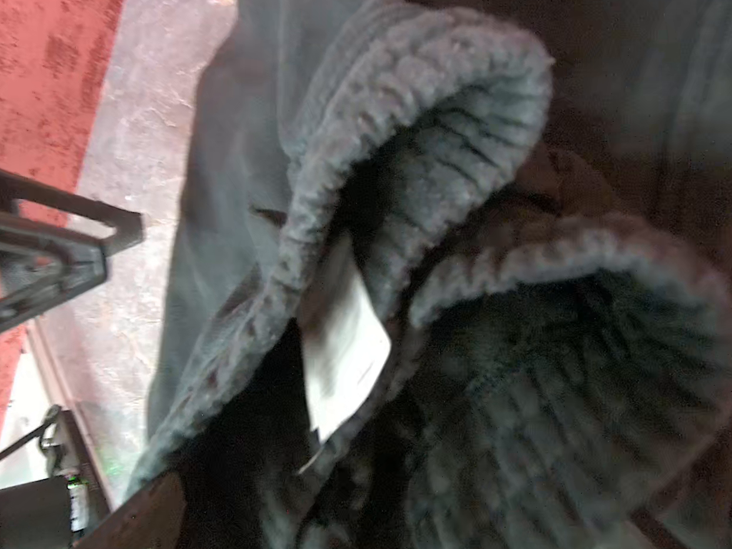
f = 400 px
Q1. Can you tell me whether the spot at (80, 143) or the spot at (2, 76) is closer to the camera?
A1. the spot at (2, 76)

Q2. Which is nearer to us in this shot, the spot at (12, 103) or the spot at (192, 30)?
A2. the spot at (192, 30)

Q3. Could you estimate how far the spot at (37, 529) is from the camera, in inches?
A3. 12.6 inches

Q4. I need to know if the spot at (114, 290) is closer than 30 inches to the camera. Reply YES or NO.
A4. YES

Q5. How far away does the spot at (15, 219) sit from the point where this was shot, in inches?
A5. 5.2 inches

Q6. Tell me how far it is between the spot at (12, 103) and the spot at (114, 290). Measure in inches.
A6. 10.8 inches

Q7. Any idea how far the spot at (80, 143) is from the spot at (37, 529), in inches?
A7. 16.8 inches

